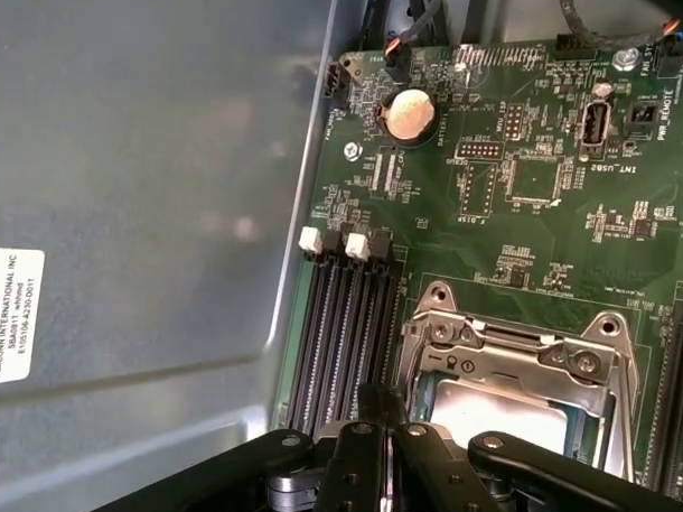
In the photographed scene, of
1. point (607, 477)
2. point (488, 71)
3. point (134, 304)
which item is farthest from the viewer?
point (488, 71)

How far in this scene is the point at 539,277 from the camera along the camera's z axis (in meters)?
0.148

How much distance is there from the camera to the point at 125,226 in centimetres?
11.9

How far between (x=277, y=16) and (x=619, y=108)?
0.121 m

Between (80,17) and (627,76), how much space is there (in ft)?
0.517

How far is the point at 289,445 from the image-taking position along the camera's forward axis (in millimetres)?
106

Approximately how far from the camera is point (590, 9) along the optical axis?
0.514ft

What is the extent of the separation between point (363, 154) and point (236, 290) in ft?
0.245

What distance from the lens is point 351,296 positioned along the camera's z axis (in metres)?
0.176

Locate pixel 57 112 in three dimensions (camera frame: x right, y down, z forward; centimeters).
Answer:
(-6.4, -3.2, 9.9)

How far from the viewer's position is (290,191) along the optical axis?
0.183m

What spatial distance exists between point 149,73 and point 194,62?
0.017m

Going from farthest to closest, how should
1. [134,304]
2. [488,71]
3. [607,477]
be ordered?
[488,71]
[134,304]
[607,477]

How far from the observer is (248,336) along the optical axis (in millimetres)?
172

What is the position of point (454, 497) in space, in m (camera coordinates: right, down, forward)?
(0.020, 0.043, 0.078)

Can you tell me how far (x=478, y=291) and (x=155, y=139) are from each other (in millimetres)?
115

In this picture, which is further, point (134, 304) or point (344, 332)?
point (344, 332)

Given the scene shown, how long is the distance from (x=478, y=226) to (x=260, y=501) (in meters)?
0.112

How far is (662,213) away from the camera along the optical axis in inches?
5.29

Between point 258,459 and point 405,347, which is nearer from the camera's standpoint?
point 258,459

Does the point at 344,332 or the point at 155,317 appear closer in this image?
the point at 155,317

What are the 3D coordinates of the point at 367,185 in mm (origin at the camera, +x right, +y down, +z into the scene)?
(11, -28, 179)

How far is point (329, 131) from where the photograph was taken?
190 mm
